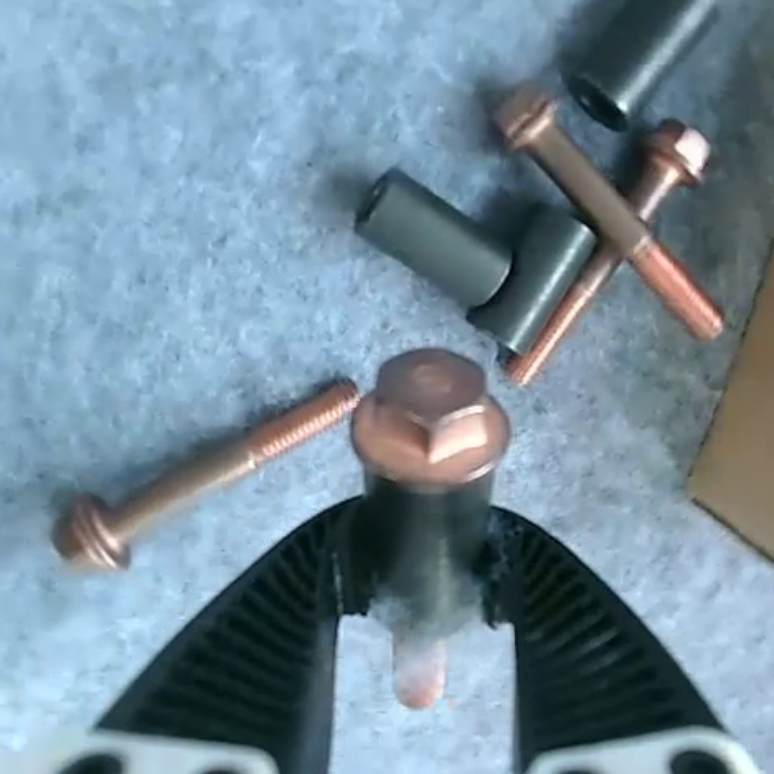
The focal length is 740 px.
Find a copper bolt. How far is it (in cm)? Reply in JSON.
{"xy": [527, 124], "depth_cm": 16.6}
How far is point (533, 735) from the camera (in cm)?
8.2
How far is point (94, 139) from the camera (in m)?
0.154
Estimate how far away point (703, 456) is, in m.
0.215
